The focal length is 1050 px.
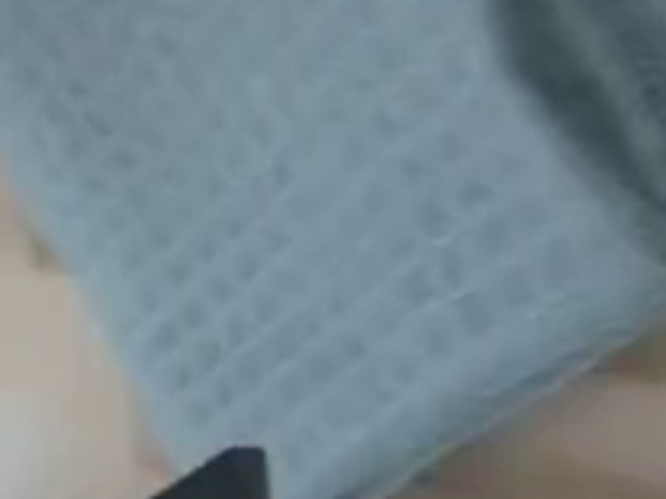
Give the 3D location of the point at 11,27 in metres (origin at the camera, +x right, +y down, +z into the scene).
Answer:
(-0.062, -0.043, 0.208)

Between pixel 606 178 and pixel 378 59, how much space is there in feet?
0.131

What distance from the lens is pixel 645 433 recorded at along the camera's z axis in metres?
0.148

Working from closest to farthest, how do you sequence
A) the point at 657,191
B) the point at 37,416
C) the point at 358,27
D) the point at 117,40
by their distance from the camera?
the point at 657,191, the point at 358,27, the point at 117,40, the point at 37,416

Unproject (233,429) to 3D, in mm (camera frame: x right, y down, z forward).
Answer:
(-19, 34, 199)

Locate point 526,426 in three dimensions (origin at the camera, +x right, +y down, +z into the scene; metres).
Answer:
(0.031, 0.028, 0.161)

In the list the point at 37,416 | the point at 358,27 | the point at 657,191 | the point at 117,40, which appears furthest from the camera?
the point at 37,416

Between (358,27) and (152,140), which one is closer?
(358,27)

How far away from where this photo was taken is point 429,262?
161mm

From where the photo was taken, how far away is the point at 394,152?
16.1cm

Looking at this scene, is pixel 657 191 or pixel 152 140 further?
pixel 152 140

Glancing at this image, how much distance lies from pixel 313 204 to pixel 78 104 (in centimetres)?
5.7

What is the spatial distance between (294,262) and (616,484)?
2.54 inches

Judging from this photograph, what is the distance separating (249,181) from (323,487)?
0.057 m

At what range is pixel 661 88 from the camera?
133 millimetres

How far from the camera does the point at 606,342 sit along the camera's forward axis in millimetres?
147

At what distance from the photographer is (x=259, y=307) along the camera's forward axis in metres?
0.187

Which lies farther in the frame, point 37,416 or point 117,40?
point 37,416

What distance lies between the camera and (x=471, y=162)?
153 millimetres

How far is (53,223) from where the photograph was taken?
0.217 meters

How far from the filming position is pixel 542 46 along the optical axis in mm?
141

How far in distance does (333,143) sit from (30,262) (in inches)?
3.71
